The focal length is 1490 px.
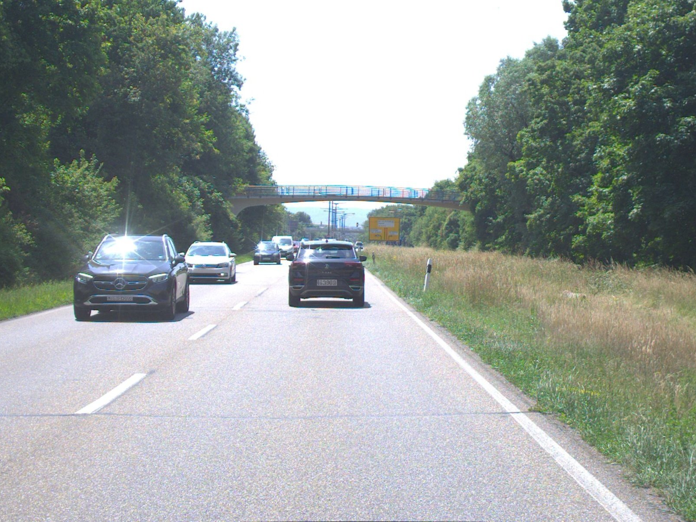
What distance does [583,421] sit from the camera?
1268cm

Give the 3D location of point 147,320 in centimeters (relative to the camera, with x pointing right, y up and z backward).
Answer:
(-376, -111, -2802)

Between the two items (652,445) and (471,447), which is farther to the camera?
(471,447)

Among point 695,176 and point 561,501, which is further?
point 695,176

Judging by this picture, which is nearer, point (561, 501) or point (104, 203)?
point (561, 501)

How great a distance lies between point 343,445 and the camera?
11.2 m

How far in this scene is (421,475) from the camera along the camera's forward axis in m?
9.69

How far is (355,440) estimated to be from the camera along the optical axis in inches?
450

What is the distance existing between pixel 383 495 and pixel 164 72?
6860cm

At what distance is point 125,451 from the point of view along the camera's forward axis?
1073 cm

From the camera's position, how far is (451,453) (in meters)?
10.8

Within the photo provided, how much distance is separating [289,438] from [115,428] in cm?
152

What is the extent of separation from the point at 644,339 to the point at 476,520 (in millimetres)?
12224

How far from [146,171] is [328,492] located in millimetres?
71072

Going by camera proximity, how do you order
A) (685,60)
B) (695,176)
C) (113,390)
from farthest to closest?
(685,60) > (695,176) > (113,390)

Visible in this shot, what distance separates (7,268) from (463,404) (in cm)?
3338

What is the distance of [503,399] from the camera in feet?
47.2

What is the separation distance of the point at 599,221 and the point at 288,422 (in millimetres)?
60441

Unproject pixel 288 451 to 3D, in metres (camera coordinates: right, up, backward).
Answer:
(-0.43, -1.38, -10.84)

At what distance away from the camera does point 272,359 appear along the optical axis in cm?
1933

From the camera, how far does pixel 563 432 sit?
12.0m

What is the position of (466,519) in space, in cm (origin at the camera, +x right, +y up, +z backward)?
(65, -141, -815)

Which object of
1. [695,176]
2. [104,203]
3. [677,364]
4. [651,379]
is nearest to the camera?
[651,379]
